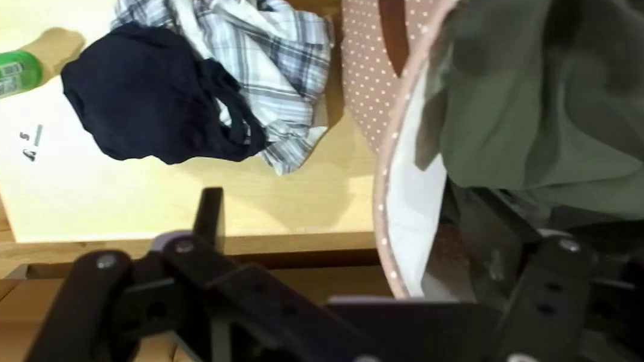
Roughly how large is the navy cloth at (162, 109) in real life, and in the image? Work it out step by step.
True size ≈ 22.2 cm
Opposite edges: (115, 29), (191, 158)
Size in the image = sqrt((191 - 115)^2 + (158 - 29)^2) = 150 px
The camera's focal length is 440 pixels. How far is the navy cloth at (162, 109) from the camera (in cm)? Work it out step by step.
Depth = focal length * true size / size in the image = 440 * 22.2 / 150 = 65.1 cm
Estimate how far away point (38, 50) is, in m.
0.72
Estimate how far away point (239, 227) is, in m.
0.79
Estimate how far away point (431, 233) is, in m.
0.37
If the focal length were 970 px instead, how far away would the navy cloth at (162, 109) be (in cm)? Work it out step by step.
Depth = focal length * true size / size in the image = 970 * 22.2 / 150 = 143.6 cm
